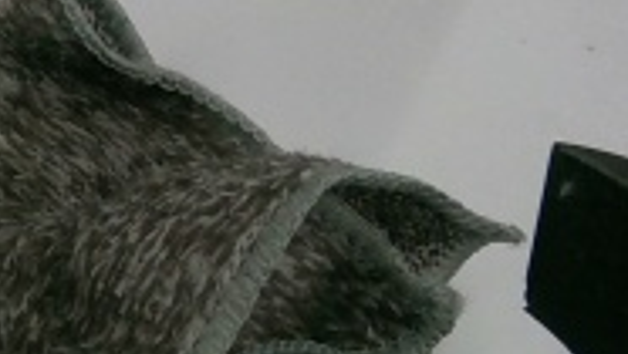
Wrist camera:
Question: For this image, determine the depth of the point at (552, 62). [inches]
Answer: Its depth is about 9.1 inches.

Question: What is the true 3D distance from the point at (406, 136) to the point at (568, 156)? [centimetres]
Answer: ~10.2 centimetres

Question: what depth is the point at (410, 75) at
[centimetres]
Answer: It's about 21.3 centimetres away.

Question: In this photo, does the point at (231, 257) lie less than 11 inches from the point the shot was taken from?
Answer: yes

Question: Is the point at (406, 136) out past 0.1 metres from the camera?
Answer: yes

